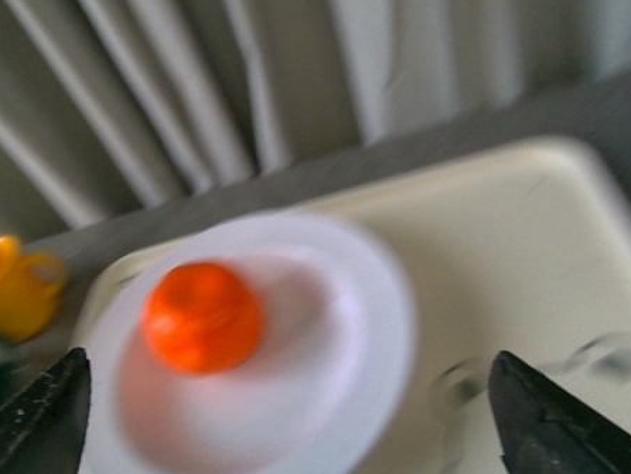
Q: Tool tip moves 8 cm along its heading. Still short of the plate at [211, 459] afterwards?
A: Yes.
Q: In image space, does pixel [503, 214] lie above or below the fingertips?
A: Above.
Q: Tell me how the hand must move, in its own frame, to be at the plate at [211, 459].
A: Left 28 mm / down 208 mm / forward 147 mm.
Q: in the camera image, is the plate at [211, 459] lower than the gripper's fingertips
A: Yes.
